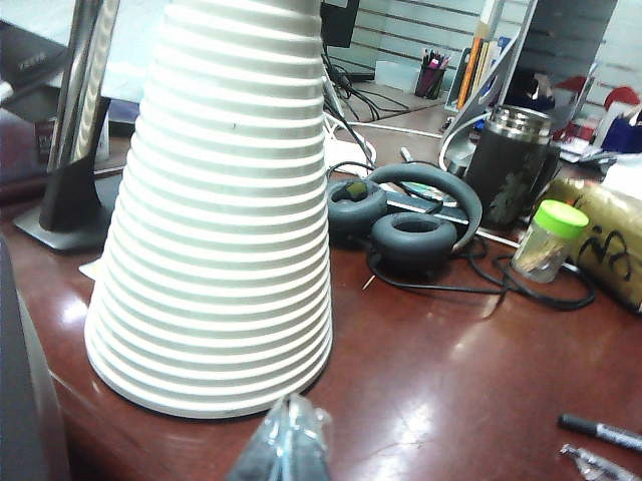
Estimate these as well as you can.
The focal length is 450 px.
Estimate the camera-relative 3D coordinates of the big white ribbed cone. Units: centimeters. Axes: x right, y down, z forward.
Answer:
(-5.6, -1.0, 23.6)
